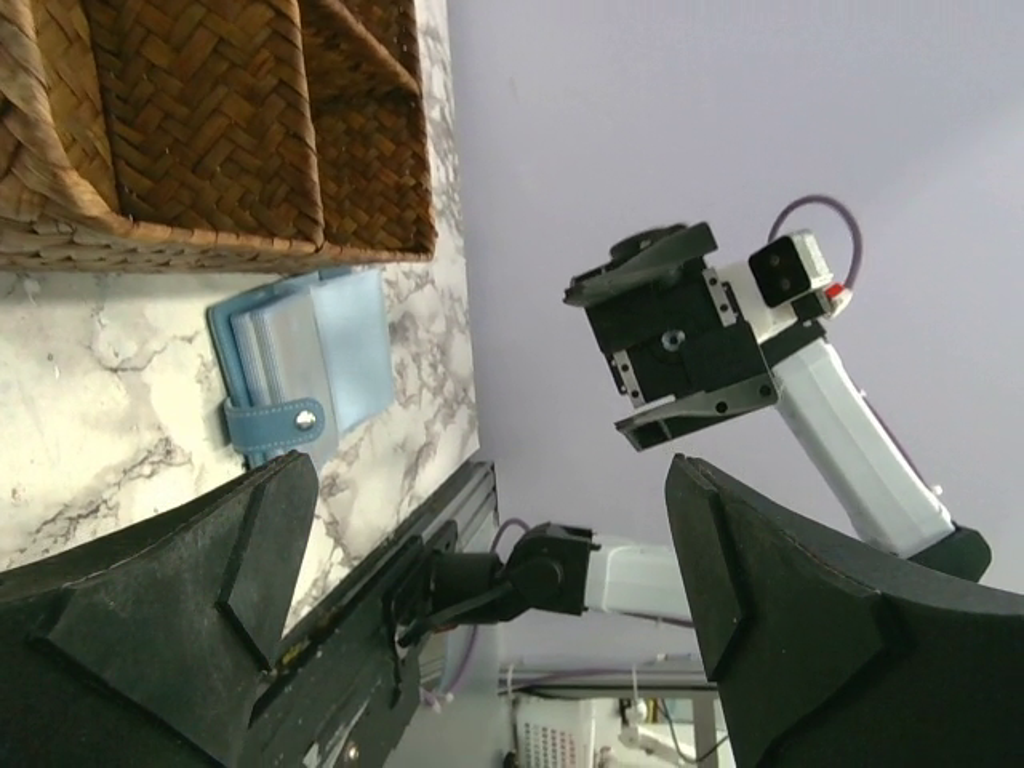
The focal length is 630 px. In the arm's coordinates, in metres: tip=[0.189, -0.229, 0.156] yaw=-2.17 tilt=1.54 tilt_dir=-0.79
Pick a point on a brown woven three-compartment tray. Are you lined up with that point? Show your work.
Brown woven three-compartment tray: at (183, 135)
Where the gripper would land if lowered vertically: left of the picture
Error right in the picture ~ -0.011 m (as if seen from straight overhead; perspective puts the point's pixel right of the landing spot)
Error up in the picture ~ 0.129 m
Picture right, in the arm's axes = (cos(yaw), sin(yaw)) = (cos(-2.17), sin(-2.17)) = (-0.564, -0.826)
Picture up, in the arm's axes = (-sin(yaw), cos(yaw)) = (0.826, -0.564)
Move = error right * picture right + error up * picture up = -0.011 * (-0.564, -0.826) + 0.129 * (0.826, -0.564) = (0.113, -0.064) m
Goal = tip + move = (0.189, -0.229) + (0.113, -0.064) = (0.302, -0.293) m
Distance to move = sqrt(0.113**2 + (-0.064)**2) = 0.130 m
Lined up (within 0.02 m)? 0.130 >= 0.02, so no
